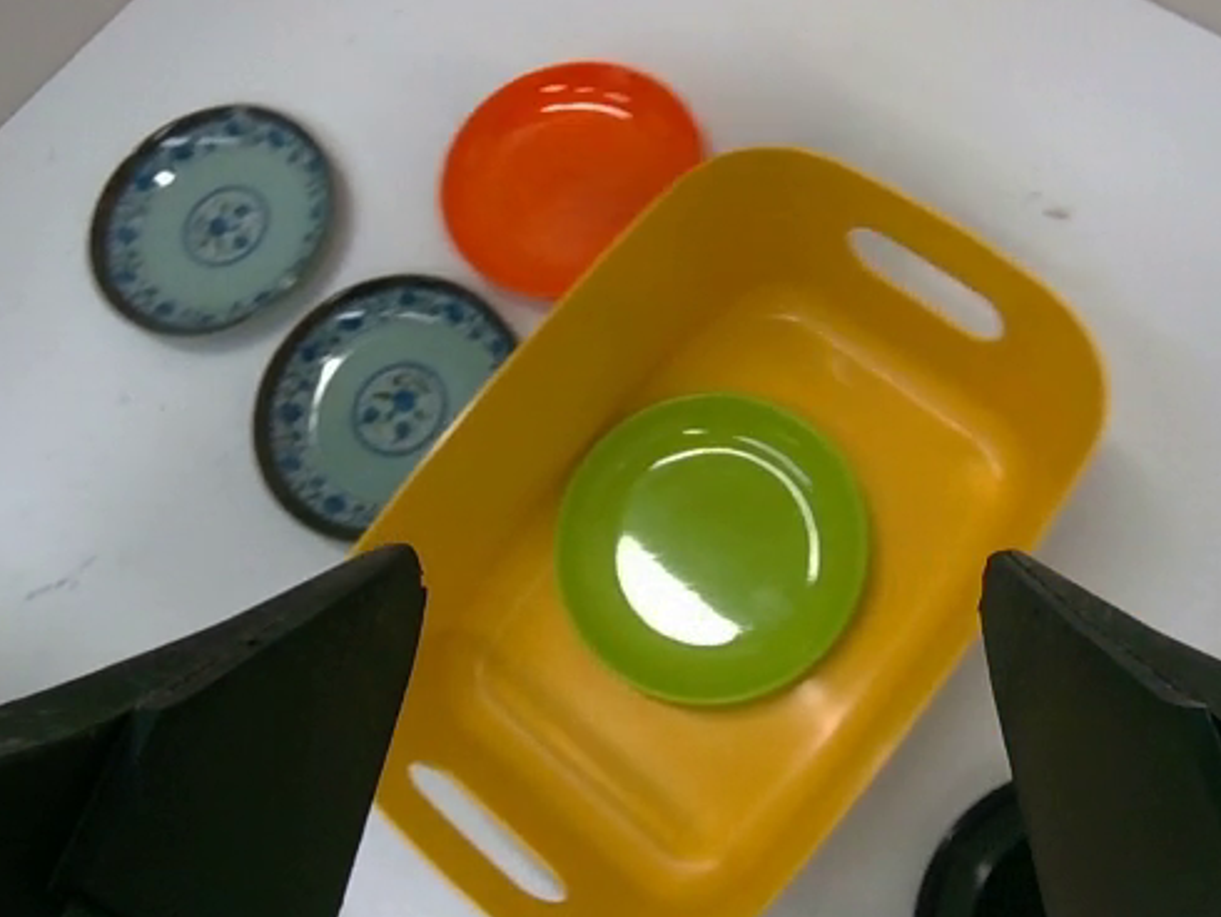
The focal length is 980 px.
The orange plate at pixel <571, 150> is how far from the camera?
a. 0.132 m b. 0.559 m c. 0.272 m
b
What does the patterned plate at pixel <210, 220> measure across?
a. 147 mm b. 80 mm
a
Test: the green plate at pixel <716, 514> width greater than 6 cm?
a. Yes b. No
a
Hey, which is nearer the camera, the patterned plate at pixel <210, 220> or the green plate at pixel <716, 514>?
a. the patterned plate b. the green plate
b
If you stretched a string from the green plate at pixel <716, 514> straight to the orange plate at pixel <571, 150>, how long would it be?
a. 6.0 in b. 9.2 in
b
